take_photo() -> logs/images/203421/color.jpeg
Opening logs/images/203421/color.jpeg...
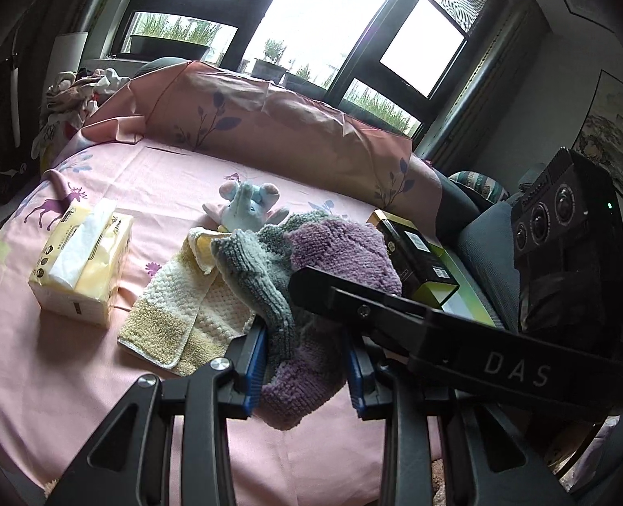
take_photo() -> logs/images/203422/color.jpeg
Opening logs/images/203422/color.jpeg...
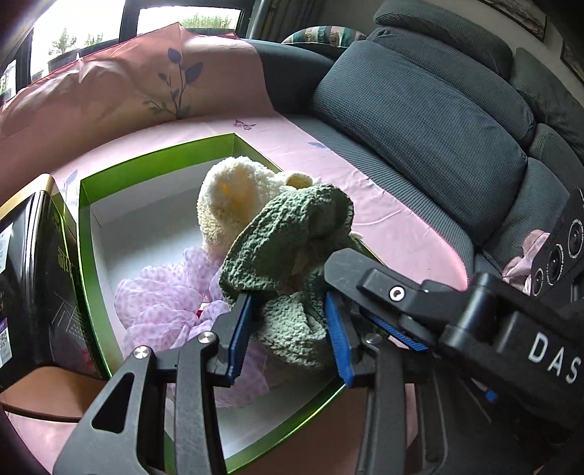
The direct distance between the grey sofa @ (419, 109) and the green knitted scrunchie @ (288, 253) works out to 59 cm.
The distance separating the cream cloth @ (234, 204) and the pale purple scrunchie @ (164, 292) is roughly 7 cm.
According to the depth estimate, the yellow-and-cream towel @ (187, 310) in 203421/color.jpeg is 22 cm from the camera.
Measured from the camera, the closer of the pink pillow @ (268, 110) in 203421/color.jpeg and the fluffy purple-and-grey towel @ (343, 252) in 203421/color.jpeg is the fluffy purple-and-grey towel.
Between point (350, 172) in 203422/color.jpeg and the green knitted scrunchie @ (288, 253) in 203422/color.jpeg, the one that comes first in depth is the green knitted scrunchie @ (288, 253) in 203422/color.jpeg.
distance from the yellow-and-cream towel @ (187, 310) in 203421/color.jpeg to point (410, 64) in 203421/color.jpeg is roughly 162 cm
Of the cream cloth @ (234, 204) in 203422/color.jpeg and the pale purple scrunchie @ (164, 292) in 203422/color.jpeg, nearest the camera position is the pale purple scrunchie.
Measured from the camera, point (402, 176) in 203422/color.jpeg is 52 cm away.
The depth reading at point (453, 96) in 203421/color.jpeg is 116 cm.
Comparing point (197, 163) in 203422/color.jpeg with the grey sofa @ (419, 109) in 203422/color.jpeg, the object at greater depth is the grey sofa @ (419, 109) in 203422/color.jpeg.
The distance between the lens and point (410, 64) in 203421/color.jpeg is 108 cm.
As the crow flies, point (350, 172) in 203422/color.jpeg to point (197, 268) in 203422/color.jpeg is 38 cm.
